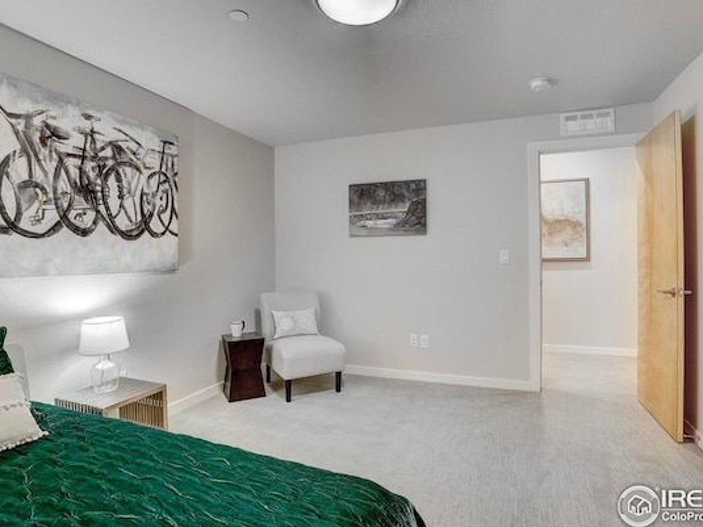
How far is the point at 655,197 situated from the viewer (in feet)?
9.56

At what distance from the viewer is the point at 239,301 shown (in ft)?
13.1

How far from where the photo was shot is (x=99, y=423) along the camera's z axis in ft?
5.66

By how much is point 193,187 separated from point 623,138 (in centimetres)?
352

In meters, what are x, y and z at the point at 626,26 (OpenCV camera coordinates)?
(1.44, -1.24, 2.19)

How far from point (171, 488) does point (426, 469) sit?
148cm

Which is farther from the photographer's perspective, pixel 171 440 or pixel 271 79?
pixel 271 79

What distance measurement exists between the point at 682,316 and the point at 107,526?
3037mm

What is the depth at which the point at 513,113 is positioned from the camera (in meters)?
3.54

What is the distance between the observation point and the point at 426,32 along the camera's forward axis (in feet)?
7.38

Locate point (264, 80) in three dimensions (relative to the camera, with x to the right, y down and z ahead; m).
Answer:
(-0.59, -1.24, 2.87)

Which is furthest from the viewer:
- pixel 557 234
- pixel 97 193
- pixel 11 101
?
pixel 557 234

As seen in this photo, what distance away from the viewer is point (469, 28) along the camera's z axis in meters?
2.22

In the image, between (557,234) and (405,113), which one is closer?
(405,113)

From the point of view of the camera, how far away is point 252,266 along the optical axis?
419 centimetres

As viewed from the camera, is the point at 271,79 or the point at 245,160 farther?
the point at 245,160

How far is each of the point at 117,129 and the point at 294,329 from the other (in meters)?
2.11

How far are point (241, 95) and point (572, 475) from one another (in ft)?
10.6

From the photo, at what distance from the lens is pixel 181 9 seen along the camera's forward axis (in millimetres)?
2055

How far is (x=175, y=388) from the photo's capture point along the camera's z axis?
3.23 meters

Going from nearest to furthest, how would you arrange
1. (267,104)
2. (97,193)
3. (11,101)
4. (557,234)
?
1. (11,101)
2. (97,193)
3. (267,104)
4. (557,234)

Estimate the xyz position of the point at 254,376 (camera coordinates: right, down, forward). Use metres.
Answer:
(-0.82, 0.96, 3.52)

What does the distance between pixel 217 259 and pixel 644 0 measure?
3.33 meters
